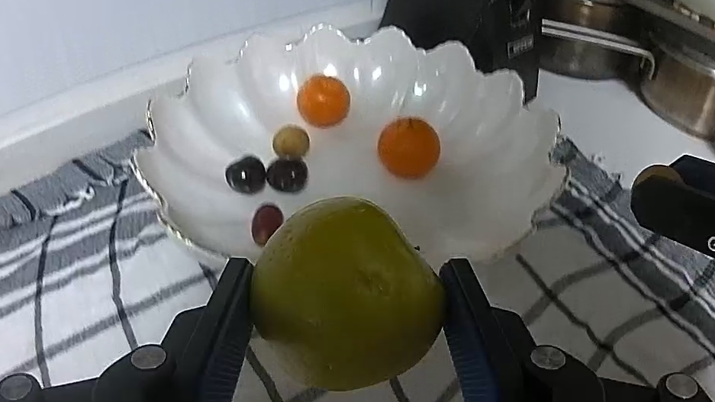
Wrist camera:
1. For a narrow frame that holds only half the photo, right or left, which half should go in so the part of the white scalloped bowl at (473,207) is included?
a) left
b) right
b
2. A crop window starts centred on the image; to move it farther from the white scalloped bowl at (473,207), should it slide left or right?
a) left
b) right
a
